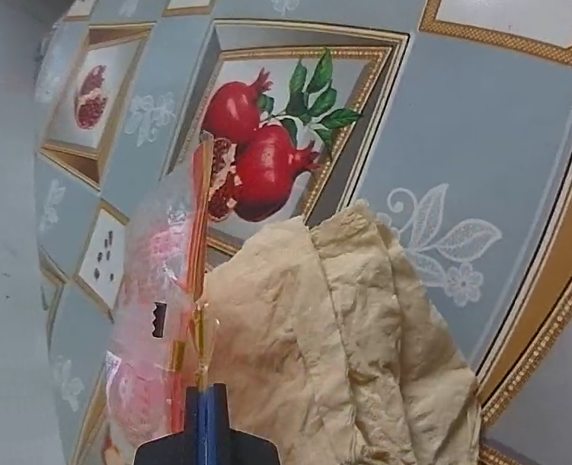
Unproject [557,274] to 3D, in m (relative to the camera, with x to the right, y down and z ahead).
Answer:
(0.099, 0.012, 0.146)

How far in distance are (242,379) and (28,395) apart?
34.8cm

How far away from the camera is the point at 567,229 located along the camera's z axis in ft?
0.476

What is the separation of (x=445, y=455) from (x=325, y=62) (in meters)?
0.181

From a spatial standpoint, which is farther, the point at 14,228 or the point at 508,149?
the point at 14,228

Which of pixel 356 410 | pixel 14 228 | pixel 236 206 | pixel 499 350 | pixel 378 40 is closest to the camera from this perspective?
pixel 356 410

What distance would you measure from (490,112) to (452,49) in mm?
34

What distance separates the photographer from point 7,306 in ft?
1.310

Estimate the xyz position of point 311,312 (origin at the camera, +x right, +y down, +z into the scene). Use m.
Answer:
(0.008, 0.023, 0.135)

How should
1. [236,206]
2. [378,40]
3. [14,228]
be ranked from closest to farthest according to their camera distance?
[378,40] → [236,206] → [14,228]

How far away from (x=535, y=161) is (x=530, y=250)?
33mm

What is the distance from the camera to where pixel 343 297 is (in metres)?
0.136

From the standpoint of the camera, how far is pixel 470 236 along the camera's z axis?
6.68 inches

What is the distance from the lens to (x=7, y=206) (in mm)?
444

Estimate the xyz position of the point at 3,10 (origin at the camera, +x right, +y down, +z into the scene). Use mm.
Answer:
(-408, -355, 549)

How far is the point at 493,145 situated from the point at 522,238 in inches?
1.45

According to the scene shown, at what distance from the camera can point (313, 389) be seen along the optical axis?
127mm

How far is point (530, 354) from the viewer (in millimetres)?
148

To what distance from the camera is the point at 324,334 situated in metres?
0.131

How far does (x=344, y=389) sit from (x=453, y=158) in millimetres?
104

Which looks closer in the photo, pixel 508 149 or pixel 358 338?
pixel 358 338

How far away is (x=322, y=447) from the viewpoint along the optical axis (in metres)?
0.120

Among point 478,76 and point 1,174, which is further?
point 1,174
